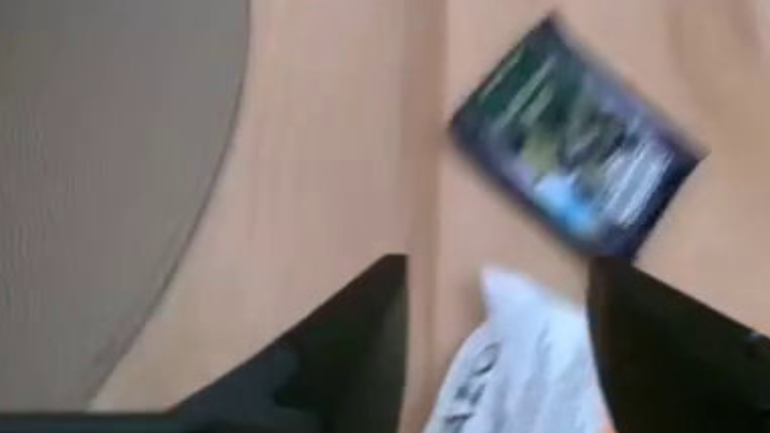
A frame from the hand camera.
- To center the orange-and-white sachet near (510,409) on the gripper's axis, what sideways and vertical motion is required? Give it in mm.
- Right by 8 millimeters, then down by 65 millimeters
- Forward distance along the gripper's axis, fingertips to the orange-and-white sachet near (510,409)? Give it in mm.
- Around 48 millimeters
